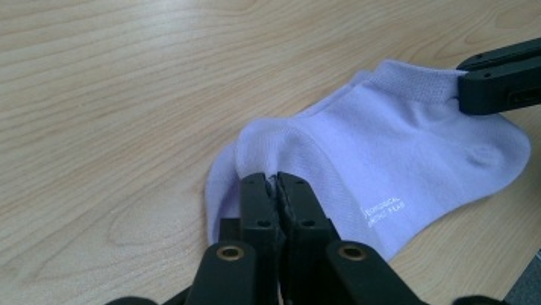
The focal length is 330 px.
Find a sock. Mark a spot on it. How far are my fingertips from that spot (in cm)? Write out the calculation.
Where the fingertips would meet: at (264, 204), depth ≈ 11.4 cm
Sock: at (397, 158), depth ≈ 18.1 cm
Forward = object depth - fingertip depth = 18.1 - 11.4 = 6.7 cm
Right of the fingertips ≈ 7.9 cm
Down from the fingertips ≈ -2.1 cm
Total distance = √(forward² + right² + down²) = √(6.7² + 7.9² + (-2.1)²) = 10.6 cm
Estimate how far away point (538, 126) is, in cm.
24.0
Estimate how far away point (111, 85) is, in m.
0.166
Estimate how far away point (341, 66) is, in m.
0.218
